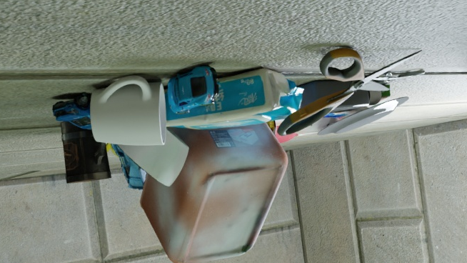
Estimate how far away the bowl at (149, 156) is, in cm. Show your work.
Edge pixels: (121, 144), (170, 185)
Physical span across the view ≈ 9.6 cm
Apparent span = sqrt((170 - 121)^2 + (185 - 144)^2) = 64 px
Focal length ≈ 660 px
Depth = focal length * physical span / apparent span = 660 * 9.6 / 64 = 99.0 cm
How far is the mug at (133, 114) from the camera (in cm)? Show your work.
Edge pixels: (90, 110), (165, 110)
Physical span across the view ≈ 9.6 cm
Apparent span = 165 - 90 = 75 px
Depth = focal length * physical span / apparent span = 660 * 9.6 / 75 = 84.5 cm
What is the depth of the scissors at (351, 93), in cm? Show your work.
Edge pixels: (276, 131), (420, 51)
Physical span across the view ≈ 22.4 cm
Apparent span = sqrt((420 - 276)^2 + (131 - 51)^2) = 165 px
Depth = focal length * physical span / apparent span = 660 * 22.4 / 165 = 89.6 cm
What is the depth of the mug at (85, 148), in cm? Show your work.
Edge pixels: (67, 121), (67, 182)
Physical span across the view ≈ 10.8 cm
Apparent span = 182 - 121 = 61 px
Depth = focal length * physical span / apparent span = 660 * 10.8 / 61 = 116.9 cm
